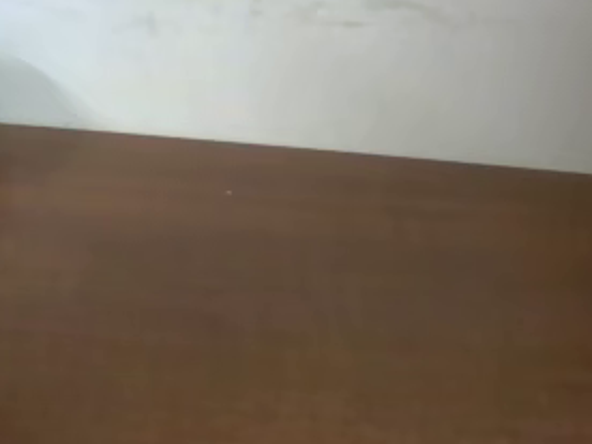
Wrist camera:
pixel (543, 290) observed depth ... 46.7 cm
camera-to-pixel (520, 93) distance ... 61.5 cm
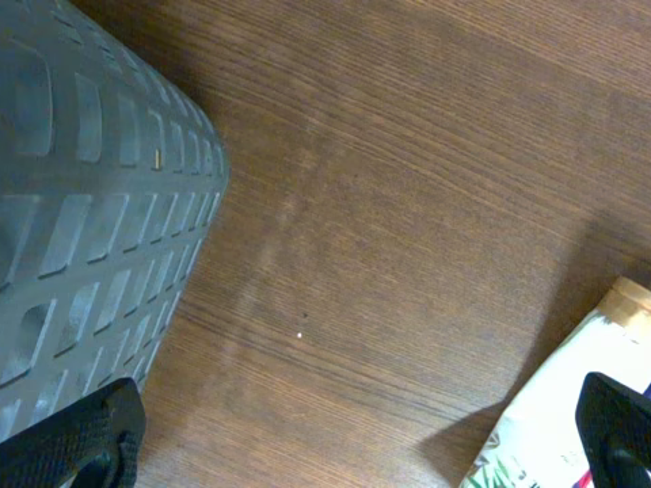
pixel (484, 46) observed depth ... 28.5 cm
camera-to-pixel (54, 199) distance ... 12.5 cm
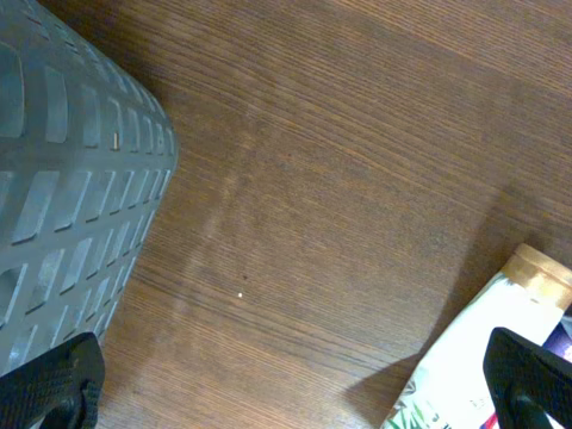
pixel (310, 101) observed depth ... 30.2 cm
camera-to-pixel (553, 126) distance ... 28.8 cm
